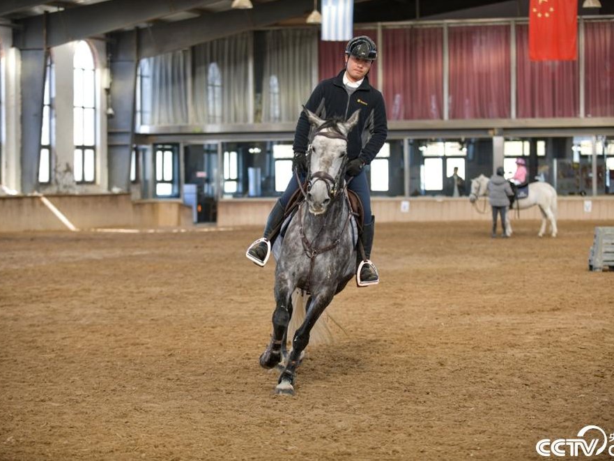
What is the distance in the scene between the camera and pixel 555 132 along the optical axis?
3886 centimetres

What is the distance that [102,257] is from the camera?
21837 millimetres

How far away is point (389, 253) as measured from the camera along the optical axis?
22.7m

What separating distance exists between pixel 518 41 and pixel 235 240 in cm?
1700

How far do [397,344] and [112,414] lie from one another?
400 cm

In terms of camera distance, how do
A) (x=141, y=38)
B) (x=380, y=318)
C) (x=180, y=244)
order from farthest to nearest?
(x=141, y=38) > (x=180, y=244) > (x=380, y=318)

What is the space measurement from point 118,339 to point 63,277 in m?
7.42

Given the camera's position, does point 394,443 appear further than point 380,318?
No

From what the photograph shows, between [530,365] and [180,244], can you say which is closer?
[530,365]

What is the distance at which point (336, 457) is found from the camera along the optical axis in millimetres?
5824

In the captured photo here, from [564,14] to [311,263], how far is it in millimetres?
18979

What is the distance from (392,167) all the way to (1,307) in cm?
2744

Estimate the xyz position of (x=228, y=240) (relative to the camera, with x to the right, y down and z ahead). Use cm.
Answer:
(-220, 29, 2793)

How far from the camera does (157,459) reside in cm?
577

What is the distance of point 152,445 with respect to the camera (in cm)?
610

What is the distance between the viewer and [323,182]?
24.2 feet

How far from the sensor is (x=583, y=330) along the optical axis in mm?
11004

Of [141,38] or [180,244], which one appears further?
[141,38]

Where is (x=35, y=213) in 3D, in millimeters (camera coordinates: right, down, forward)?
(-9040, -558, 33112)

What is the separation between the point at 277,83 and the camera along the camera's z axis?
39.9m

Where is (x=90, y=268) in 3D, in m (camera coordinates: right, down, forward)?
(-4.21, 0.73, 19.31)

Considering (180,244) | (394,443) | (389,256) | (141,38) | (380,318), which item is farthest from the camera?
(141,38)

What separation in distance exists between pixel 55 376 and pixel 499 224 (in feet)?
93.8
